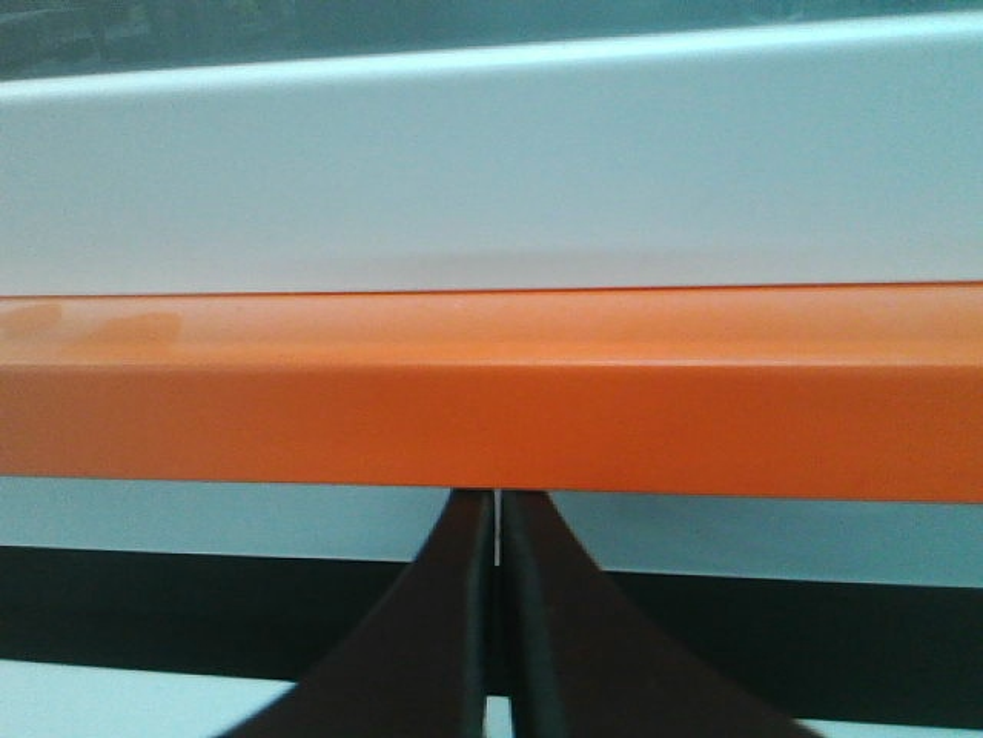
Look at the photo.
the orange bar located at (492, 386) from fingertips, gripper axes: 0.0 centimeters to the left; 2.7 centimeters up; 0.3 centimeters back
